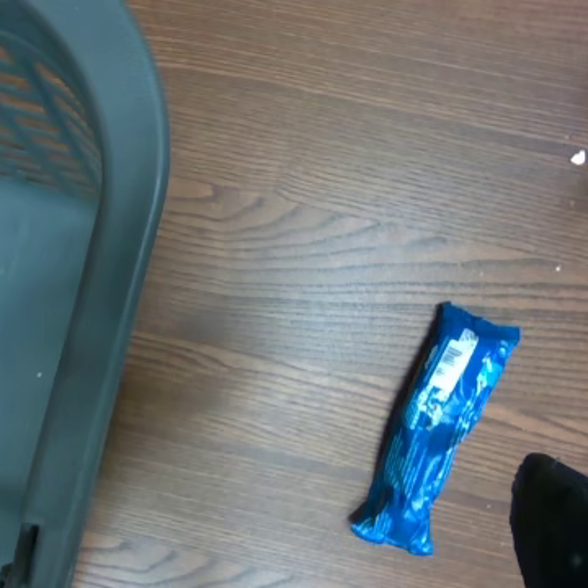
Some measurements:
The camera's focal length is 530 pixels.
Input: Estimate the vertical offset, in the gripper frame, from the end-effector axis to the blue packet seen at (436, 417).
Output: 17.7 centimeters down.
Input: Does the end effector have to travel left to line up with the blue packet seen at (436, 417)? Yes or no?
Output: No.
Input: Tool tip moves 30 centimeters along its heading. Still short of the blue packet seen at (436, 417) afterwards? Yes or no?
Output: No.
